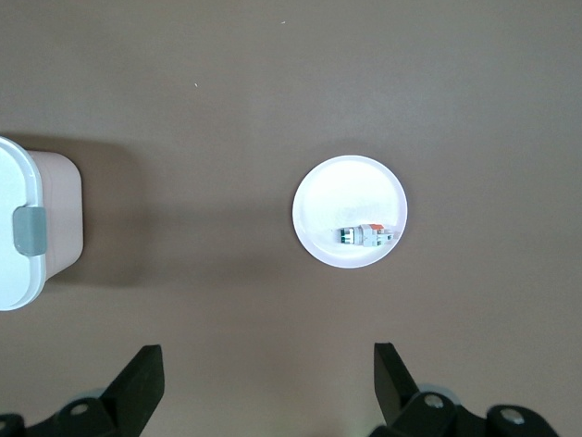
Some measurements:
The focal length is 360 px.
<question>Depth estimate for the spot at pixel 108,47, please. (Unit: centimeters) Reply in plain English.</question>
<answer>Looks like 56.6 centimeters.</answer>
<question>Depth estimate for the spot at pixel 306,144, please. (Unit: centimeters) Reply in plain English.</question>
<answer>Looks like 57.7 centimeters.</answer>
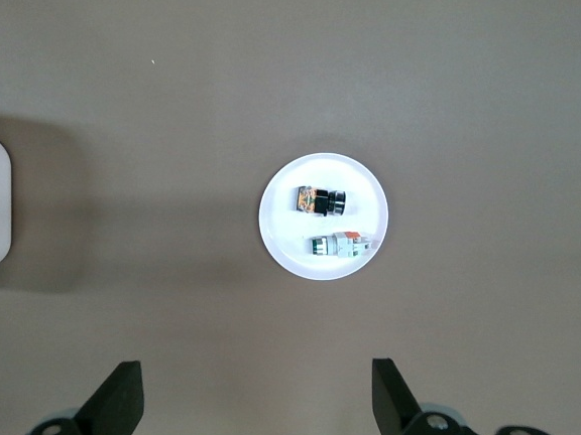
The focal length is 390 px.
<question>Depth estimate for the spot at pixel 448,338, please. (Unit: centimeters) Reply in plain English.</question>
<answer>Looks like 61.0 centimeters.</answer>
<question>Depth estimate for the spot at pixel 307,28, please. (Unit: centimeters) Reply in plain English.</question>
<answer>Looks like 52.9 centimeters.</answer>
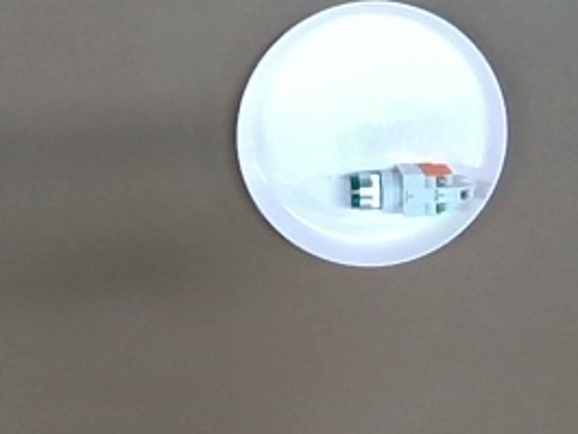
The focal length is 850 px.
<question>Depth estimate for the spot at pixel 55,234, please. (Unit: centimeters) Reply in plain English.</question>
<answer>Looks like 61.0 centimeters.</answer>
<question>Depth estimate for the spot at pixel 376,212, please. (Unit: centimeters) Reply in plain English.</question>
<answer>Looks like 60.0 centimeters.</answer>
